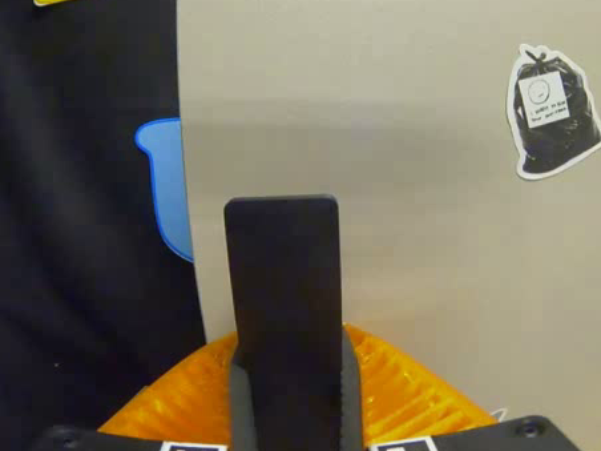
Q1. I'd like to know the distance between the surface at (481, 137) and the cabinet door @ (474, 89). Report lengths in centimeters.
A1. Approx. 1.8 centimetres

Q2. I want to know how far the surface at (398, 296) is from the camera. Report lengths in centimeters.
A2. Approx. 14.6 centimetres

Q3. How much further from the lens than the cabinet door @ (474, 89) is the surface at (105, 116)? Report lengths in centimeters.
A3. Approx. 50.6 centimetres

